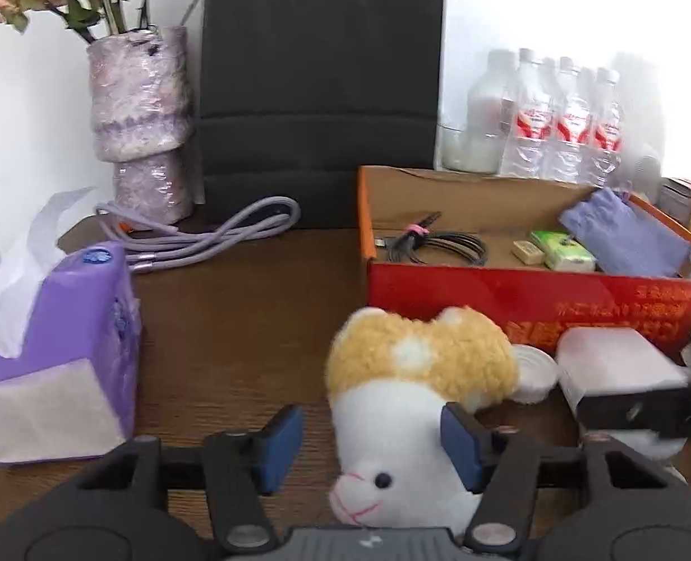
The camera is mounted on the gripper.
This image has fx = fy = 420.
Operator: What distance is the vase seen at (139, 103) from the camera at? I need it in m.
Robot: Roughly 0.382 meters
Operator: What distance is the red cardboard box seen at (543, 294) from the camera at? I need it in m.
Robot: Roughly 0.229 meters
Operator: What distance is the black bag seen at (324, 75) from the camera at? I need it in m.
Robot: Roughly 0.388 meters
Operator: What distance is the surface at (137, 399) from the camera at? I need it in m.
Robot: Roughly 0.227 meters
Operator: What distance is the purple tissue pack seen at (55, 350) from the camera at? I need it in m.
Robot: Roughly 0.161 meters
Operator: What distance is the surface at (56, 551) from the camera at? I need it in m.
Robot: Roughly 0.044 meters
